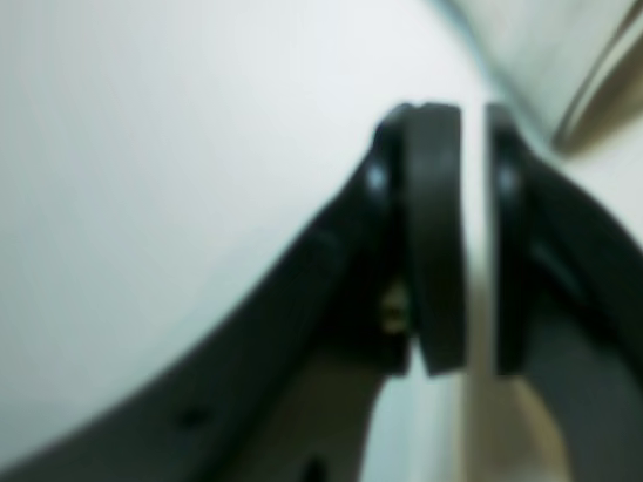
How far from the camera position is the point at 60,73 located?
16.9 cm

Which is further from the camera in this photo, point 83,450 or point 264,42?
point 264,42

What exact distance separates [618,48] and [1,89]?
0.474 ft

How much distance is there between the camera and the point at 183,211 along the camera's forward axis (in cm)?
15.8

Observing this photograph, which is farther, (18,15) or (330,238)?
(18,15)

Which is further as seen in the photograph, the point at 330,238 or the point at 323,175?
the point at 323,175

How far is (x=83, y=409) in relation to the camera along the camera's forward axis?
158 millimetres

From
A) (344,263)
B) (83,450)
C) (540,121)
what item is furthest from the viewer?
(540,121)

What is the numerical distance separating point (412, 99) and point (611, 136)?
4.7cm

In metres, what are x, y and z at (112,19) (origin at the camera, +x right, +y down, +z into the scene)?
(-0.049, -0.054, 0.168)

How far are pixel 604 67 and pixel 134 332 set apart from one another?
0.118 m

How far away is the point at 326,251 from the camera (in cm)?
8.3

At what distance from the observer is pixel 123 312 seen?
15.9cm

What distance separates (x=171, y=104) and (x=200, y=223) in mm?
30

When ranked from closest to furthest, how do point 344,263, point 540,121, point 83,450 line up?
point 83,450 < point 344,263 < point 540,121

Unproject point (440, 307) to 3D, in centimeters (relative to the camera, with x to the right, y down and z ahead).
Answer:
(1.8, 1.0, 9.4)

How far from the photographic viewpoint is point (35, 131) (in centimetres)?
16.9

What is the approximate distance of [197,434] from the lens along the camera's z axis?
0.059 m

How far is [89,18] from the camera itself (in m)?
0.169

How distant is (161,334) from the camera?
15.6 cm

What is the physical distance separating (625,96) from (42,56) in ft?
0.458

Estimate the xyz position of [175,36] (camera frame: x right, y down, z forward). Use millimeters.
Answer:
(-34, -49, 164)

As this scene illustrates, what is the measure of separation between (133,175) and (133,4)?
0.043 metres
